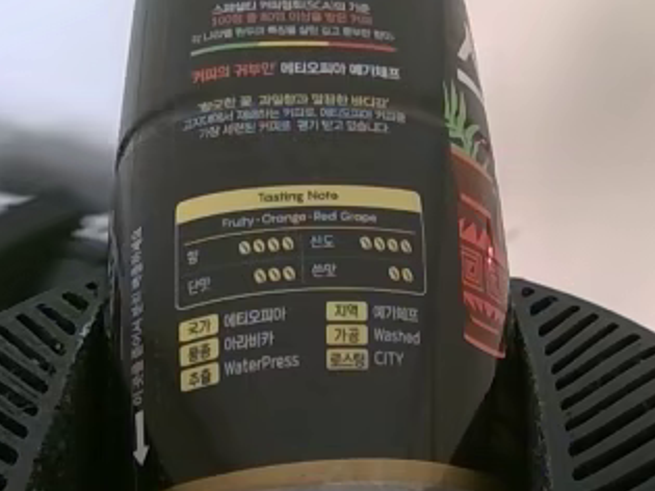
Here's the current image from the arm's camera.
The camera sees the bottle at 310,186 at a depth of 10.3 cm.
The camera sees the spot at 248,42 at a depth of 11.3 cm.
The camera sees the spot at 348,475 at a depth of 8.8 cm.
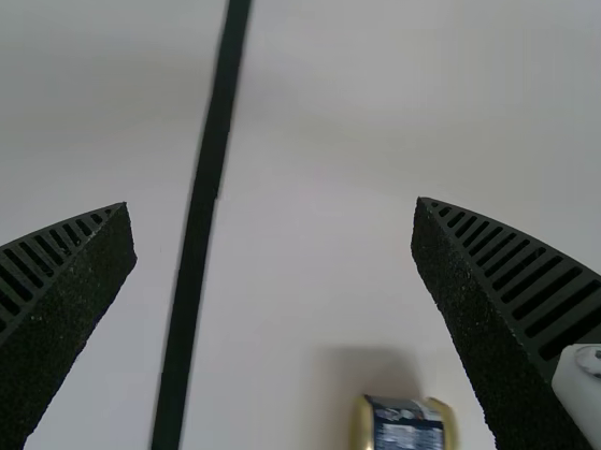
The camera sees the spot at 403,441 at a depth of 23.7 cm.
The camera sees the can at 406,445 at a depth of 23.7 cm.
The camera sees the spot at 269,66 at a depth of 30.9 cm.
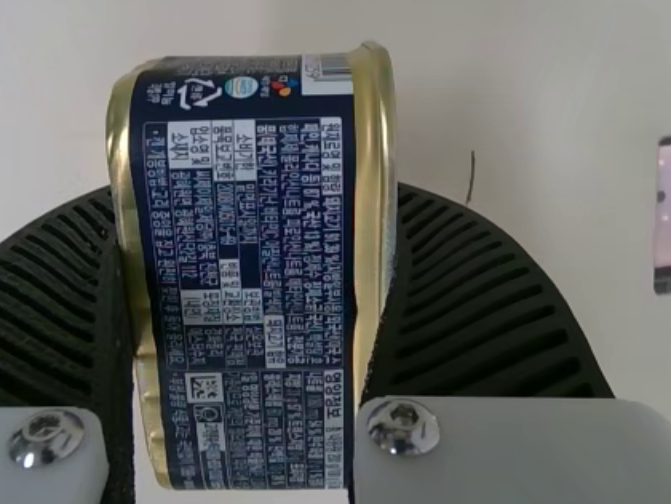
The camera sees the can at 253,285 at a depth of 10.5 cm.
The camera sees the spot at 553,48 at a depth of 20.7 cm.
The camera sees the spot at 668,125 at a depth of 22.2 cm.
